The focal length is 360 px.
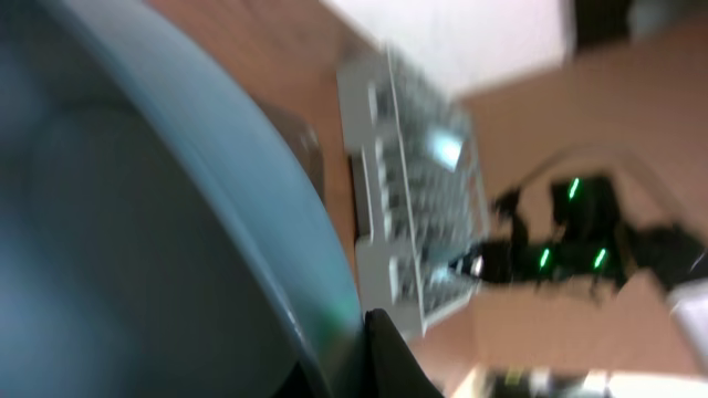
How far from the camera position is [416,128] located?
2.206 ft

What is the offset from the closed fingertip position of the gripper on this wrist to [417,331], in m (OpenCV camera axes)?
(0.089, 0.157, 0.426)

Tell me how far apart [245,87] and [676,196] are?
0.980 metres

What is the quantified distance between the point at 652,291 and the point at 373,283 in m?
0.732

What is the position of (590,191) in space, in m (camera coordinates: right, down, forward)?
(0.264, -0.009, 0.404)

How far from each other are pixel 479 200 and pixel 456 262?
1.553 feet

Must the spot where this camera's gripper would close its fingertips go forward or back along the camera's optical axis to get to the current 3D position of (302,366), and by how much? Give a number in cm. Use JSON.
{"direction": "back", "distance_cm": 3.6}

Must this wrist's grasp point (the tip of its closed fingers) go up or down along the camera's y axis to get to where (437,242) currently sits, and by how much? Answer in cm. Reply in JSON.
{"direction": "down", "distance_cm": 4.8}

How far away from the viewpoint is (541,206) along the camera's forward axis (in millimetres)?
970

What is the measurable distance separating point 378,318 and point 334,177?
0.487 m

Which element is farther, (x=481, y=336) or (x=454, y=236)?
(x=481, y=336)

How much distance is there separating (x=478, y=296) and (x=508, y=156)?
414mm

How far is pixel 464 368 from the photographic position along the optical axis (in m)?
0.915

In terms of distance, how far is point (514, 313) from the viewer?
39.12 inches

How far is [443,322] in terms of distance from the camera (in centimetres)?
85.2

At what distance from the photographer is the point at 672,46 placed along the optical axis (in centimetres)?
85.6

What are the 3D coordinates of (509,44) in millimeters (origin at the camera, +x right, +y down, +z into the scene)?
(366, -373, 858)

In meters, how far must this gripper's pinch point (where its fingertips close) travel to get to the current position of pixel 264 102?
0.417

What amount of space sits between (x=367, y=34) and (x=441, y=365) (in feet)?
2.420

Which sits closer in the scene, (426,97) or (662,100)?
(426,97)

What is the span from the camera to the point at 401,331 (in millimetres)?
531

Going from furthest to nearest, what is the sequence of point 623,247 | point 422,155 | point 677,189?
point 677,189, point 422,155, point 623,247

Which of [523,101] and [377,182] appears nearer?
[377,182]

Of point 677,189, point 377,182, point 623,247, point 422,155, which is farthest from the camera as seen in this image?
point 677,189

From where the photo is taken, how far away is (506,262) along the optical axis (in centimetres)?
45.4

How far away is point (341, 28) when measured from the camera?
26.16 inches

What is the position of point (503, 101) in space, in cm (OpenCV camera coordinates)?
(42.2, -28.4, 103.0)
